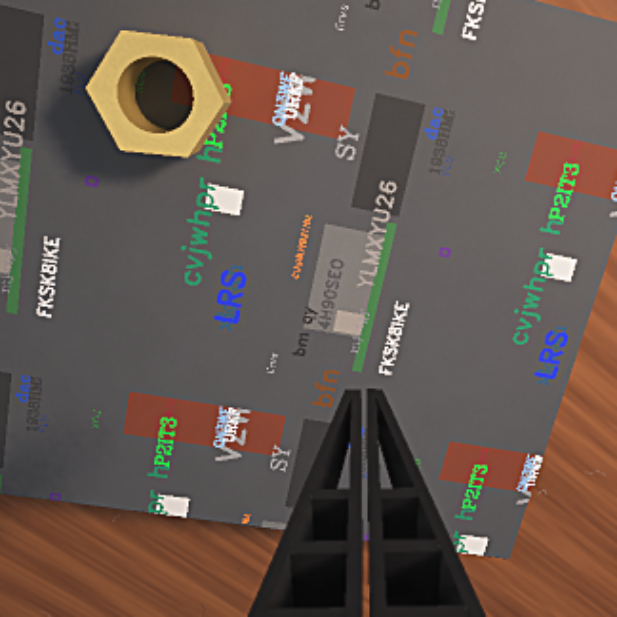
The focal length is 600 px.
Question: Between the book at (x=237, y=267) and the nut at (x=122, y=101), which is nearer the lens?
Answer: the nut

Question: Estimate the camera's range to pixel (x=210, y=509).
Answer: 19 centimeters

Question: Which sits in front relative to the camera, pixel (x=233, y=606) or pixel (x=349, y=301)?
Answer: pixel (x=349, y=301)

